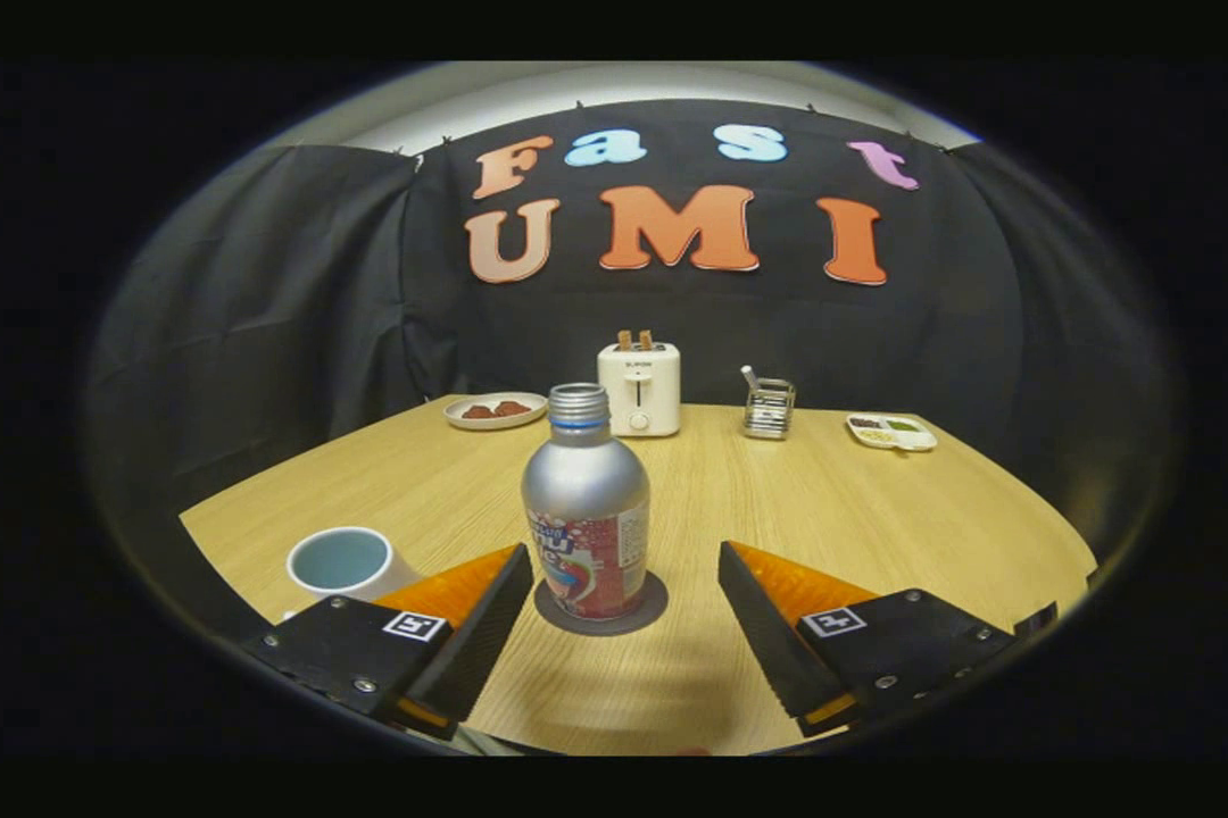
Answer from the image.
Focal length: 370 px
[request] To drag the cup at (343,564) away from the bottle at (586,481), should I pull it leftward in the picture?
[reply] yes
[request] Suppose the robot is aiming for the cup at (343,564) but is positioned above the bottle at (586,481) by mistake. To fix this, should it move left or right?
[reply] left
